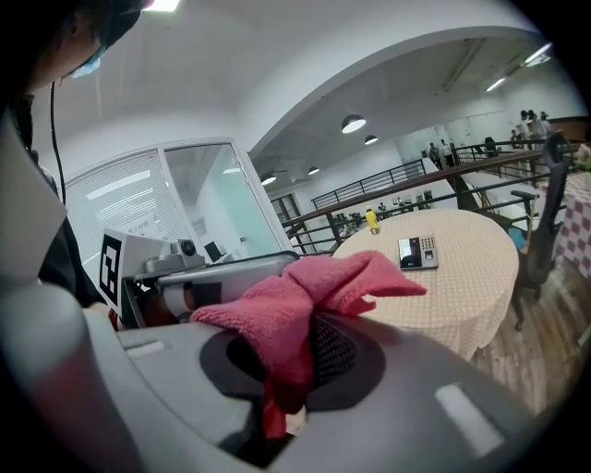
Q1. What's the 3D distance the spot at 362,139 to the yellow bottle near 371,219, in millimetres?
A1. approx. 8173 mm

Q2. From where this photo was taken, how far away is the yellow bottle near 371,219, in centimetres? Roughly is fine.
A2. approx. 115 cm

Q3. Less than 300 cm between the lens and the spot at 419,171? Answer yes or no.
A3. no

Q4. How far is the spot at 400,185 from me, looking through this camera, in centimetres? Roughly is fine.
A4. approx. 131 cm

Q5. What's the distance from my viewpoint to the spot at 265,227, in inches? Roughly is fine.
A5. approx. 98 in

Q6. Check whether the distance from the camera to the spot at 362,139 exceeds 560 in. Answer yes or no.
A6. no

